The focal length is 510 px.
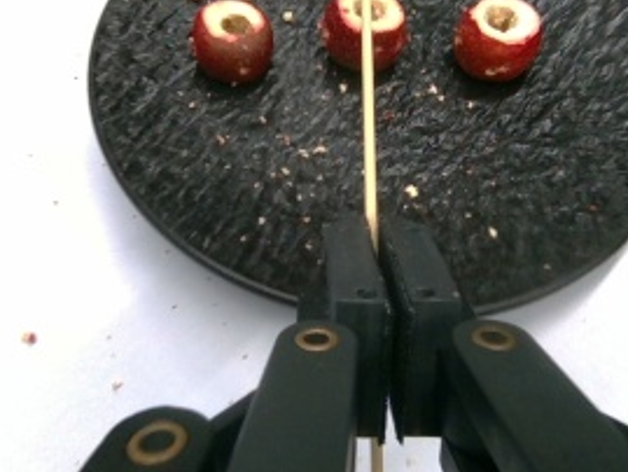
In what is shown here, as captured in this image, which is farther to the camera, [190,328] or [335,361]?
[190,328]

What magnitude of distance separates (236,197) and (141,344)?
0.054 m

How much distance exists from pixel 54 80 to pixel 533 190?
0.608 feet

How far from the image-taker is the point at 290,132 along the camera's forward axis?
0.587 feet

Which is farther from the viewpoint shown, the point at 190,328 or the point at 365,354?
the point at 190,328

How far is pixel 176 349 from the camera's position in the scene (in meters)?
0.155

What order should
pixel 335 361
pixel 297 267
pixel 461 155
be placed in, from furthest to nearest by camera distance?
pixel 461 155
pixel 297 267
pixel 335 361

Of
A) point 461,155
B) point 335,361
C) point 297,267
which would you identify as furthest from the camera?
point 461,155

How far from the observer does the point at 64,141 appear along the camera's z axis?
188mm

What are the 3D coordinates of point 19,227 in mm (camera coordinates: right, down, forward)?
(-100, -3, 172)

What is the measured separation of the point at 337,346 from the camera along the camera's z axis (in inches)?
2.79

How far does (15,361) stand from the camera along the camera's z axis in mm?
153

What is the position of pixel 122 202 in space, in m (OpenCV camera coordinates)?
(-0.067, -0.012, 0.177)

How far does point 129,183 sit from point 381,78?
0.332 feet

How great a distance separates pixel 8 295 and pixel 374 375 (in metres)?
0.135

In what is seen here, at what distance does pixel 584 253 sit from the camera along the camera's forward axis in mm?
148

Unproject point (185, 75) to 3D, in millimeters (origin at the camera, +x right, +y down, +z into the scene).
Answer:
(-47, -59, 184)

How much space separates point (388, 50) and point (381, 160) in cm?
4.2

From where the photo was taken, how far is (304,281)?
143 millimetres

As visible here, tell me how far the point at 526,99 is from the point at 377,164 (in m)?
0.065

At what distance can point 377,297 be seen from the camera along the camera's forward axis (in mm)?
79

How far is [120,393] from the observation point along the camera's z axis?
0.490 feet

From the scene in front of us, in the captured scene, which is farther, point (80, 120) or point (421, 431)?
point (80, 120)
